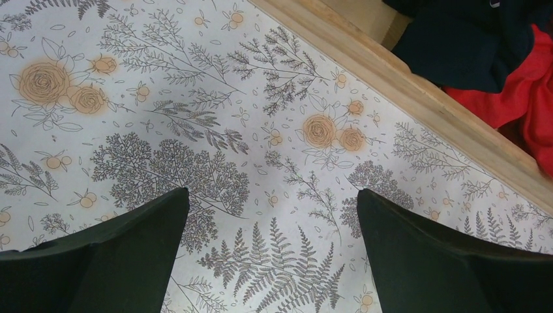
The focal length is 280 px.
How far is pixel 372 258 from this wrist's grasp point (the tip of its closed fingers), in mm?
57

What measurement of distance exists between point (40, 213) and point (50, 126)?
0.081m

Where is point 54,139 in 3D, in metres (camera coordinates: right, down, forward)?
(-0.211, -0.019, 0.262)

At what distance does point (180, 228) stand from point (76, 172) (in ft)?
0.624

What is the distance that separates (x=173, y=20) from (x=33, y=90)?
0.150m

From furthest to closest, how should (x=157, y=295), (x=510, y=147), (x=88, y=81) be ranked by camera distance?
(x=510, y=147) → (x=88, y=81) → (x=157, y=295)

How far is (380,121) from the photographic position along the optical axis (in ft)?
1.110

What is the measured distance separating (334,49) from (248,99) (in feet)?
0.363

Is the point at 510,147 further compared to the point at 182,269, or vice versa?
the point at 510,147

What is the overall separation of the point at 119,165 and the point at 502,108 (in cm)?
43.6

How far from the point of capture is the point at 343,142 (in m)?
0.325

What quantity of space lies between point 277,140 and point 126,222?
0.730 feet

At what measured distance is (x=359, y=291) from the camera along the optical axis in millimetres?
311

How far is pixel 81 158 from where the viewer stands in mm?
265

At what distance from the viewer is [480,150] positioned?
0.332m

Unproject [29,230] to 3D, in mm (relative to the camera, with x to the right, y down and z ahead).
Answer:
(-224, 65, 251)

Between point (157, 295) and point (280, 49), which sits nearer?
point (157, 295)

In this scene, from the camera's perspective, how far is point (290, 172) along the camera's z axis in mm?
308

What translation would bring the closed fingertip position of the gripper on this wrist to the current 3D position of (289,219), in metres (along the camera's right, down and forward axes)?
(0.015, 0.045, 0.153)

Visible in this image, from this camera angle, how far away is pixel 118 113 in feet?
0.906

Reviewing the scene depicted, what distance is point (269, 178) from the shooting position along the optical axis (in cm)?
30.2

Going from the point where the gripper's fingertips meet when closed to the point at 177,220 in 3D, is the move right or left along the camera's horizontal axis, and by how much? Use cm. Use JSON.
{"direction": "left", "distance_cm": 4.5}

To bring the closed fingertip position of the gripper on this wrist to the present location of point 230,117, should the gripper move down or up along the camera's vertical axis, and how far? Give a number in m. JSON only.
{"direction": "up", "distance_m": 0.064}

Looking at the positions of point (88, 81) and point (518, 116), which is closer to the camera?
point (88, 81)

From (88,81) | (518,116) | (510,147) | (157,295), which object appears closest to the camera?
(157,295)

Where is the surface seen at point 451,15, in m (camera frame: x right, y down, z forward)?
(0.173, -0.143, 0.276)

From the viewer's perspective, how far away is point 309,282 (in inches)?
11.83
